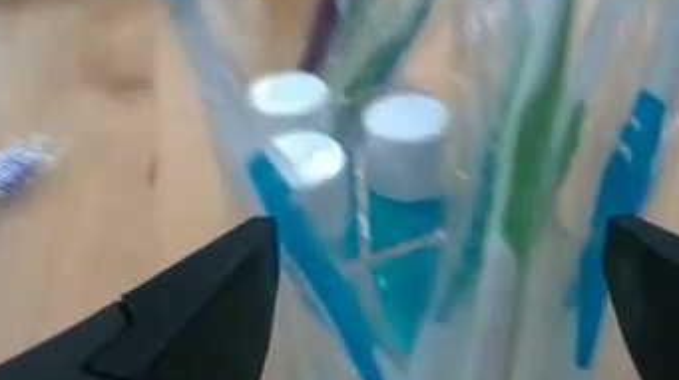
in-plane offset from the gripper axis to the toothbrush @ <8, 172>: 18.5 cm left, then 6.4 cm down
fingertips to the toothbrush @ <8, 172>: 26.1 cm
